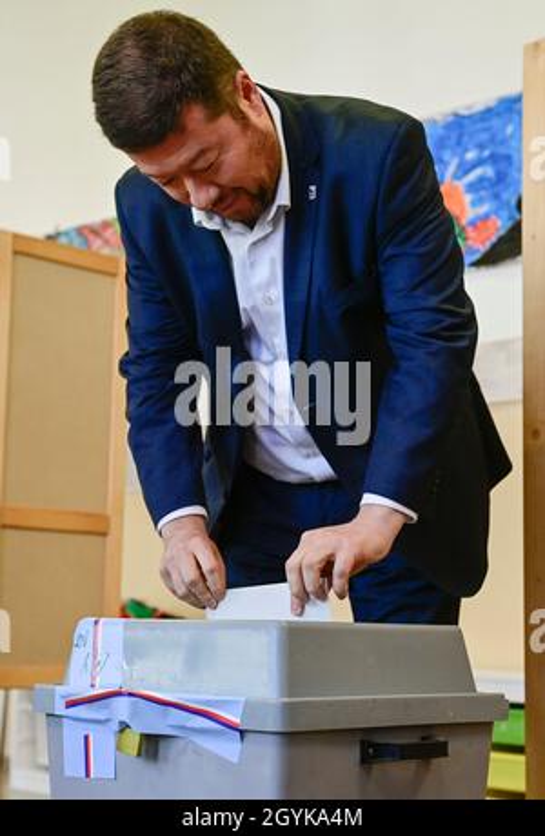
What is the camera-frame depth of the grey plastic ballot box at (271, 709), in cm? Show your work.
Edges: (38, 709), (506, 709)
True size parallel to the image plane: about 39.0 cm
Apparent size = 506 - 38 = 468 px
Focal length: about 1240 px
Distance from the camera = focal length * true size / apparent size = 1240 * 39.0 / 468 = 103.3 cm
